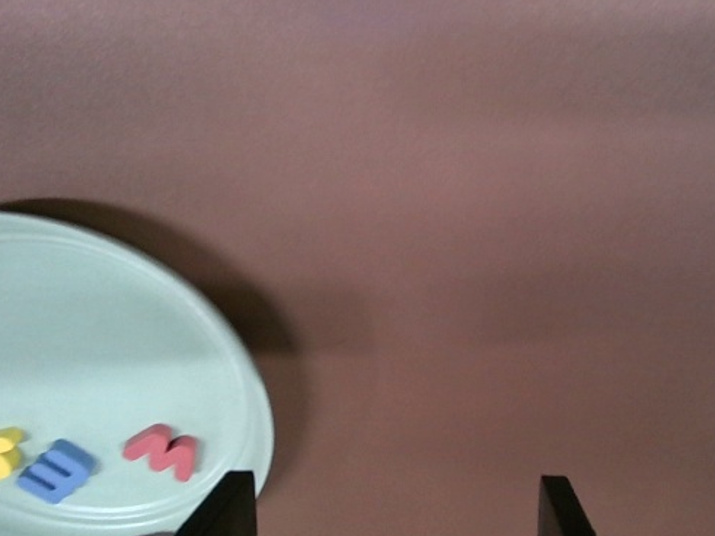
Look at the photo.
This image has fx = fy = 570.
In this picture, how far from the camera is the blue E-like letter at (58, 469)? Somewhere near 28.5 cm.
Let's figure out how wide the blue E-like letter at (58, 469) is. Roughly 2.5 cm.
